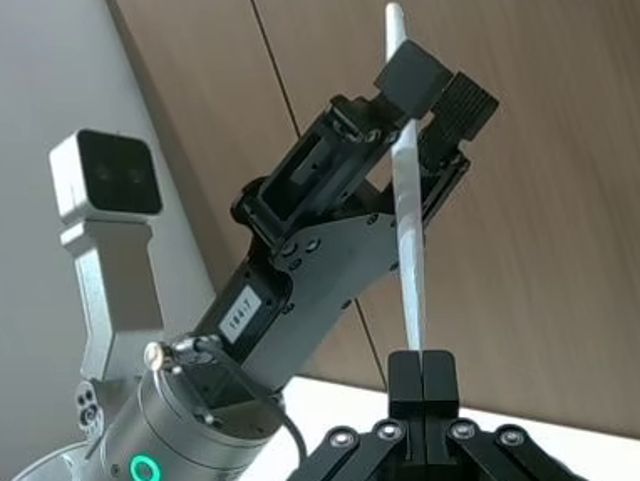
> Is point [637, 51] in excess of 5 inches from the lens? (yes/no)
Yes
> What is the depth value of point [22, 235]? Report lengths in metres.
0.759 metres
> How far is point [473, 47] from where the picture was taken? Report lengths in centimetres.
41.0 centimetres
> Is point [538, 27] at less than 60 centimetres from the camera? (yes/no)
Yes
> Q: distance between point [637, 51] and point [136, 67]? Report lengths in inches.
24.8 inches
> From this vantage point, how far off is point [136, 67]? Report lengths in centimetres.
81.4 centimetres
